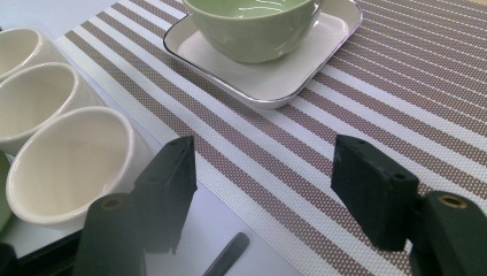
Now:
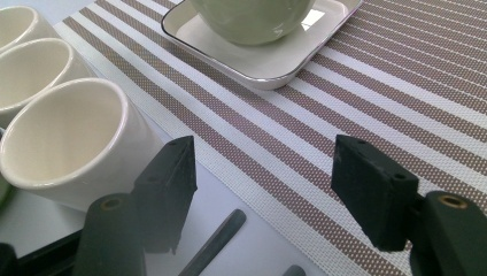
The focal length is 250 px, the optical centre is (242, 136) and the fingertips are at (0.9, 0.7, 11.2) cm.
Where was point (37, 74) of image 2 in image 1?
[42, 99]
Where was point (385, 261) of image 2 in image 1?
out of view
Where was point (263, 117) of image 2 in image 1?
[265, 137]
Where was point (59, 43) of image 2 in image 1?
[63, 67]
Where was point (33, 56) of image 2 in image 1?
[39, 81]
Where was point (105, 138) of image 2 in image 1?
[112, 171]
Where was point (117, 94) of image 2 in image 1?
[123, 123]
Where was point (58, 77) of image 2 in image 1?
[64, 104]
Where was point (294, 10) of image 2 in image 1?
[296, 31]
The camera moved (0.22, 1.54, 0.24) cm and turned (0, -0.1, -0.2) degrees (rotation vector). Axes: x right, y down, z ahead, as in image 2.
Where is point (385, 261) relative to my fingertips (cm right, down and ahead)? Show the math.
Match in image 1: out of view, so can't triangulate
Depth ≈ 13.2 cm
Right of the camera = (x − centre x) × depth ÷ focal length = (385 − 242) × 13.2 ÷ 250 = 7.6 cm
Down from the camera = (y − centre y) × depth ÷ focal length = (261 − 136) × 13.2 ÷ 250 = 6.6 cm
Offset = (right, down, depth) − fingertips = (7.6, 6.6, 13.2) − (0.9, 0.7, 11.2) = (6.7, 5.9, 2.0) cm
If I closed now, would that point be between the fingertips? no
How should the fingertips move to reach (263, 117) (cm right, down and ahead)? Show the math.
Match in image 1: (265, 137)
Lens distortion: small
Without the rotation = (265, 137) rotated by (0, 0.1, 0.2) degrees = (265, 137)
Disparity in y = 137 − 117 = 20 px
Pixels from centre = 137 − 136 = 1 px
Depth = (focal length × move down − pixels from centre × move ahead) ÷ disparity = (250 × 1.54 − 1 × 0.24) ÷ 20 = (385 − 0.24) ÷ 20 = 384.76 ÷ 20 = 19.2 cm
Right of the camera = (x − centre x) × depth ÷ focal length = (263 − 242) × 19.2 ÷ 250 = 1.6 cm
Down from the camera = (y − centre y) × depth ÷ focal length = (117 − 136) × 19.2 ÷ 250 = -1.5 cm
Offset = (right, down, depth) − fingertips = (1.6, -1.5, 19.2) − (0.9, 0.7, 11.2) = (0.7, -2.2, 8.0) cm
If I closed now, would that point be between the fingertips? no
